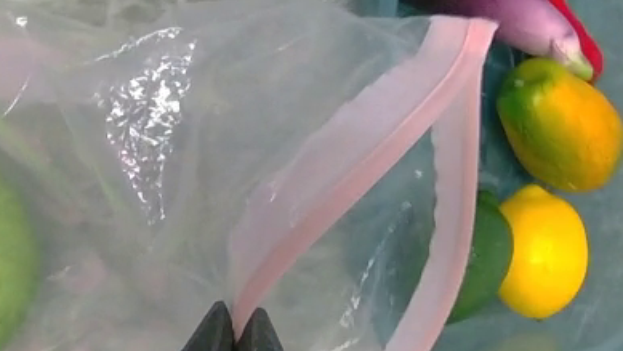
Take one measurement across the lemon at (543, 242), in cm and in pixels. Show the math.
Physical size ≈ 8.7 cm
Opposite edges: (542, 318), (544, 191)
Apparent size = √((544 - 542)² + (318 - 191)²) = 127 px
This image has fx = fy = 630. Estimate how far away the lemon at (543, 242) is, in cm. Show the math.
Distance = focal length × physical size / apparent size = 630 × 8.7 / 127 = 43.2 cm
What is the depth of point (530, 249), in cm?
41.0
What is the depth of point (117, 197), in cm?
33.5
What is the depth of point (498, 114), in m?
0.417
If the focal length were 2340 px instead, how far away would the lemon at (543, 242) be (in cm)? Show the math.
Distance = focal length × physical size / apparent size = 2340 × 8.7 / 127 = 160.3 cm
